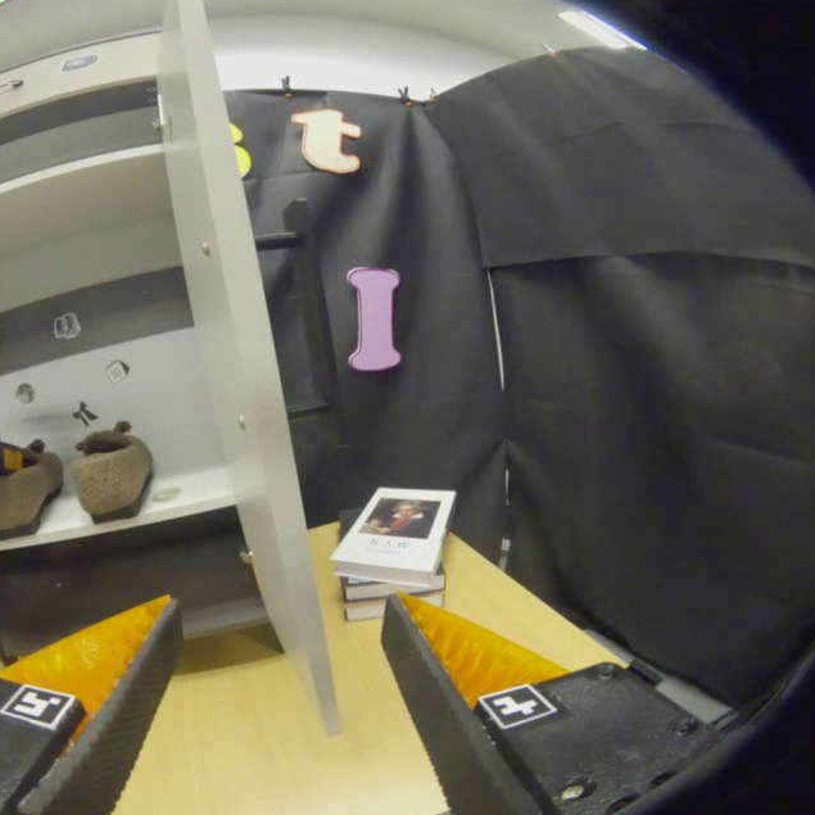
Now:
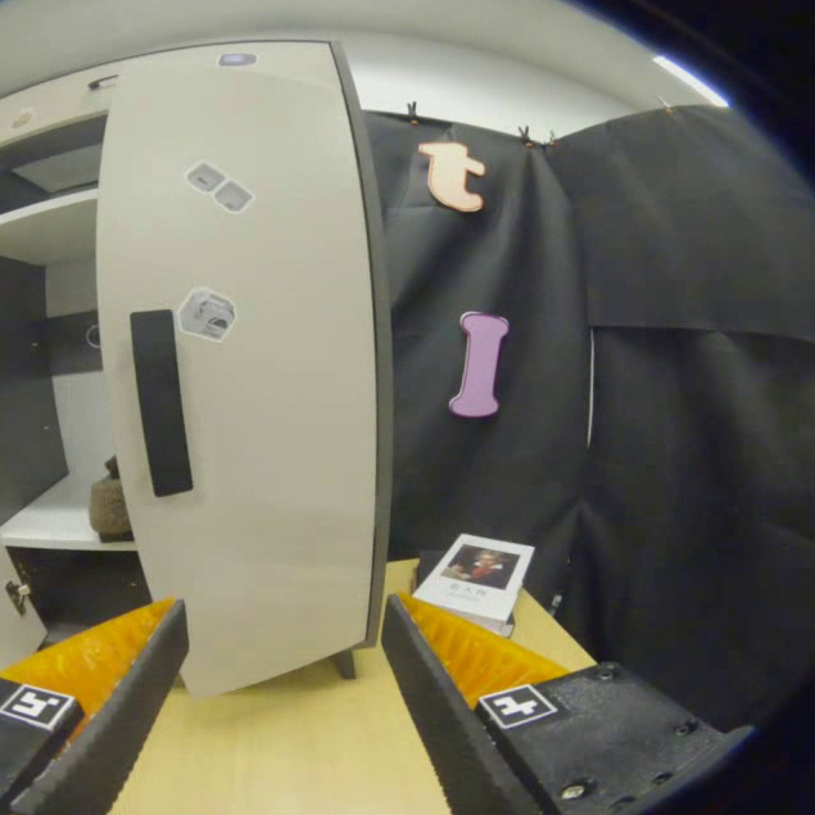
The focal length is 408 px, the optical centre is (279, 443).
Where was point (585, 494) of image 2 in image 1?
[510, 435]
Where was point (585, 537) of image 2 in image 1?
[518, 477]
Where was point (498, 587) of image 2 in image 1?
[420, 537]
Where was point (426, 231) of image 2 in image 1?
[304, 197]
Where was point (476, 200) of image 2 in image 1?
[353, 161]
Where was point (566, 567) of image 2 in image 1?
[505, 511]
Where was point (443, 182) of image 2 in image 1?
[317, 148]
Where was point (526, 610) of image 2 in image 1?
[460, 559]
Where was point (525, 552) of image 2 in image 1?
[446, 498]
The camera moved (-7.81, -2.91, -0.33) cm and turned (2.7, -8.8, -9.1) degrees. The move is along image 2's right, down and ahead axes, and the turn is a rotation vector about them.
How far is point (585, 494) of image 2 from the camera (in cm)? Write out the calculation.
Match in image 1: (510, 435)
Lens distortion: too large to triangulate
Estimated depth ~ 93.3 cm
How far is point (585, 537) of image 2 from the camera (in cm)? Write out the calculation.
Match in image 1: (518, 477)
Lens distortion: too large to triangulate
Estimated depth ~ 92.3 cm
